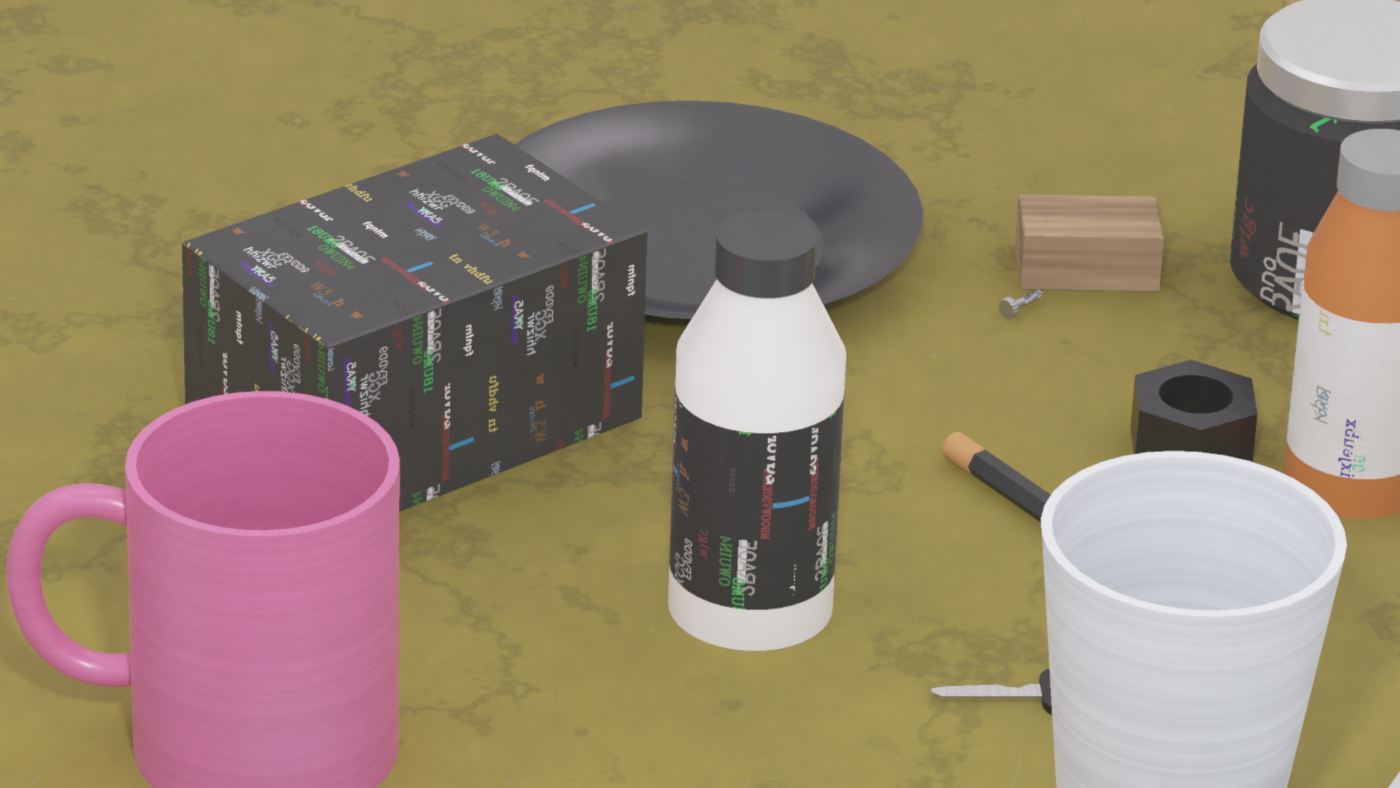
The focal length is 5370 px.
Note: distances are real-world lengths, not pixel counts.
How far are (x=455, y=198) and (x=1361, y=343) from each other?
0.970ft

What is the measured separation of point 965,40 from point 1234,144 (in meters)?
0.12

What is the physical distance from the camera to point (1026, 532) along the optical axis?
171.4 cm

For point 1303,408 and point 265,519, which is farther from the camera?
point 1303,408

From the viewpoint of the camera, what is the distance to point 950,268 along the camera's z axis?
73.13 inches

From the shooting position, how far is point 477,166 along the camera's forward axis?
176.1cm

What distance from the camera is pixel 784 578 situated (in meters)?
1.64

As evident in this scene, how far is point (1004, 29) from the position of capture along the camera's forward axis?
6.603ft

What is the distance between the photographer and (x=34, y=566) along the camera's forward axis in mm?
1569

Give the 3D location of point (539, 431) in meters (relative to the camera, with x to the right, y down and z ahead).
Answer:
(-0.052, 0.012, 1.737)

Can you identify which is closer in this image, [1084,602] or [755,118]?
[1084,602]

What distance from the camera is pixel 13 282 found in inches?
72.01

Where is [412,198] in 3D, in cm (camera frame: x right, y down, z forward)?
(-9.3, -6.3, 174.1)

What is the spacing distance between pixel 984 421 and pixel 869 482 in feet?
0.18

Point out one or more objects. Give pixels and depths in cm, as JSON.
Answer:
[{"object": "block", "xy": [1088, 243], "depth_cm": 183.7}, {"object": "mug", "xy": [245, 608], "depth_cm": 152.8}]

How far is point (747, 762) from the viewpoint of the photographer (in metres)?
1.60

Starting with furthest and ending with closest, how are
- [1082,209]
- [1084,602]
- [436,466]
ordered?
[1082,209]
[436,466]
[1084,602]

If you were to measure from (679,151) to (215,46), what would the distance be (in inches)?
7.60
